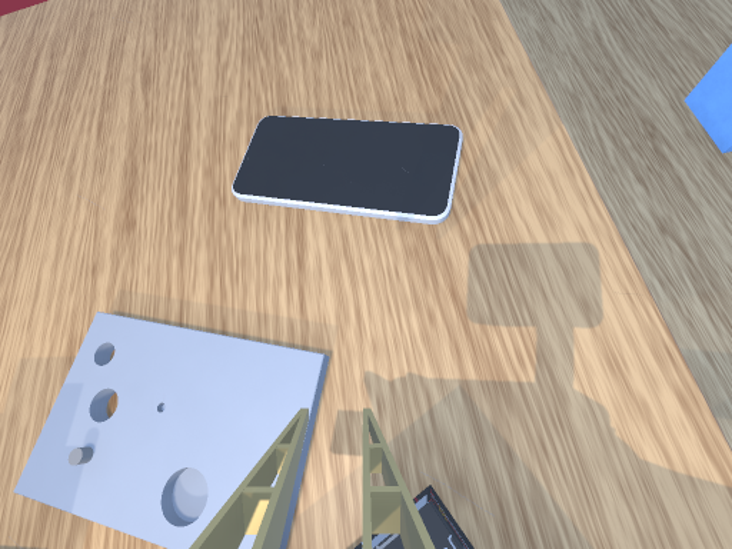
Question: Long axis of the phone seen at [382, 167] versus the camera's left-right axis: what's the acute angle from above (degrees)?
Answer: 13

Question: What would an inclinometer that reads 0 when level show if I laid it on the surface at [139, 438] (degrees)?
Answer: 0

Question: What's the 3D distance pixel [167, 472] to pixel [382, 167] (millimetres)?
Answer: 209

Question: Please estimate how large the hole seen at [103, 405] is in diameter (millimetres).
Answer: 18

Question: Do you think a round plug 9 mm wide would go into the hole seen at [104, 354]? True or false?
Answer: true

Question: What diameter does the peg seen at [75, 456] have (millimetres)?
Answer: 8

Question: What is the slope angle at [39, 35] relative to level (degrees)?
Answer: 0

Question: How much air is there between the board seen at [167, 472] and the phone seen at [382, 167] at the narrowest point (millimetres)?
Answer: 90

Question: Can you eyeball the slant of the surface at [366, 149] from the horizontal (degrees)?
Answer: 0

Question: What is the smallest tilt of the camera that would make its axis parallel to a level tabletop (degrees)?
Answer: 67

